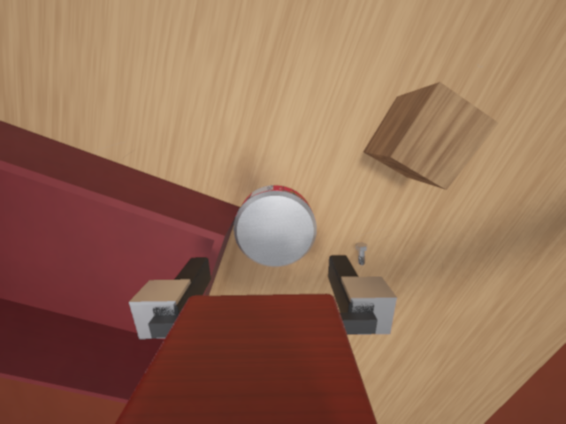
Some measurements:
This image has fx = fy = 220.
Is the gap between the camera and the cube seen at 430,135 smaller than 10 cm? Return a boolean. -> False
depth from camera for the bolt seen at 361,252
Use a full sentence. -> Judging by eye, the bolt seen at 361,252 is 25.6 cm from the camera.
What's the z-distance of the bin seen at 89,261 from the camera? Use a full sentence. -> The range from the camera to the bin seen at 89,261 is 25.8 cm.
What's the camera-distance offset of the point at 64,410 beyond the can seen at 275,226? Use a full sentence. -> Compared with the can seen at 275,226, the point at 64,410 is farther from the lens by 144.5 cm.
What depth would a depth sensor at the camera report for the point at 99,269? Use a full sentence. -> The picture puts the point at 99,269 at a depth of 26.3 cm.
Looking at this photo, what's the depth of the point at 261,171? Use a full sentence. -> The point at 261,171 sits 23.2 cm from the camera.
